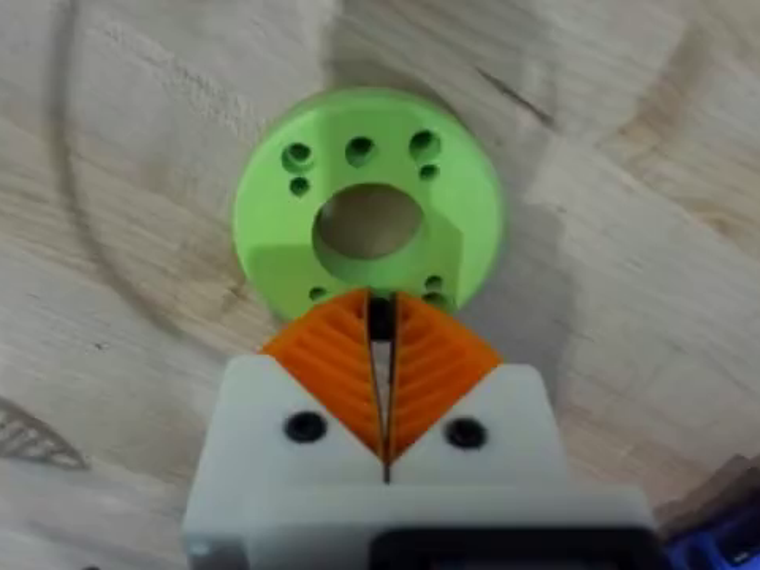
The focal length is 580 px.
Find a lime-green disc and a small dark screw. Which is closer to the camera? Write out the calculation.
Lime-green disc: pixel (366, 135), depth ≈ 17.0 cm
Small dark screw: pixel (306, 425), depth ≈ 14.2 cm
Depths: 14.2 < 17.0
Closer to the camera: small dark screw
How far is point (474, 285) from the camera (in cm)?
19.8
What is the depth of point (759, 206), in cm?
20.8
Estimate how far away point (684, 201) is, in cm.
20.6
